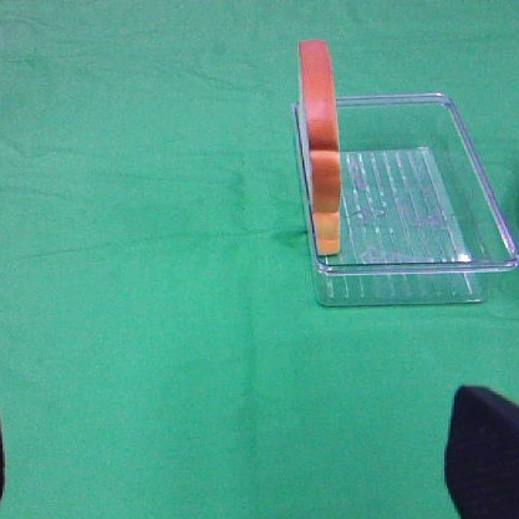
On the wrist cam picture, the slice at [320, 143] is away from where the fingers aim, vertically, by 0.8 centimetres up.
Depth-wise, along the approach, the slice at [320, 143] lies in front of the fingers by 29.9 centimetres.
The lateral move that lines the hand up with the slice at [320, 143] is 6.8 centimetres right.
